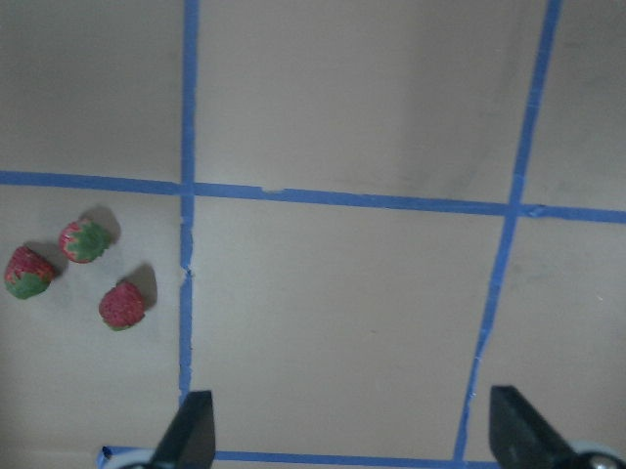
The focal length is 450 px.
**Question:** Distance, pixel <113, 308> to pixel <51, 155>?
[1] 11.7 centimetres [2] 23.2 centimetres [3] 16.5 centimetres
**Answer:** 1

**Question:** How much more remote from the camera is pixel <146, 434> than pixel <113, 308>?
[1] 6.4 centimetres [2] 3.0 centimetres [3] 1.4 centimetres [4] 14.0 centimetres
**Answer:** 1

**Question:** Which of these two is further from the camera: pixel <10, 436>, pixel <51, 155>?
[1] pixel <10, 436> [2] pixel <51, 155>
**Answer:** 1

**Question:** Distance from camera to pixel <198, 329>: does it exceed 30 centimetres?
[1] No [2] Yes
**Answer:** 2

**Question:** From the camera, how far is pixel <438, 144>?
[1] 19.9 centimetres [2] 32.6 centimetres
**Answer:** 2

